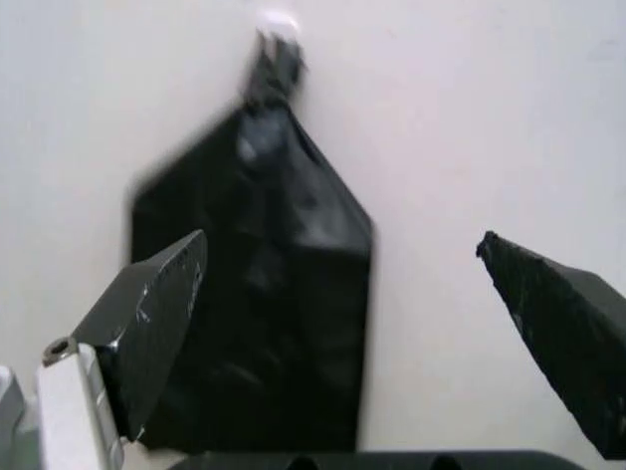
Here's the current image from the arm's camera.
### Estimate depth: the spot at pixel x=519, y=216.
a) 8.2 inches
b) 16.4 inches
b)

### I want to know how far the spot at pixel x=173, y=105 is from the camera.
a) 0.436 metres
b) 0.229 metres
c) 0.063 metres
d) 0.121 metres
a)

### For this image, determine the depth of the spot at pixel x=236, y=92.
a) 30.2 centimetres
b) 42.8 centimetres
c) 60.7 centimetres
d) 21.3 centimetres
b)

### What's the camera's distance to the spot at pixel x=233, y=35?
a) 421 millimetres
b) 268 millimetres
a)

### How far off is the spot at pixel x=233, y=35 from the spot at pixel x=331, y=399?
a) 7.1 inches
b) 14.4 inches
b)

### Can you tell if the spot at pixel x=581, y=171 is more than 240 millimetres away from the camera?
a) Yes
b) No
a)

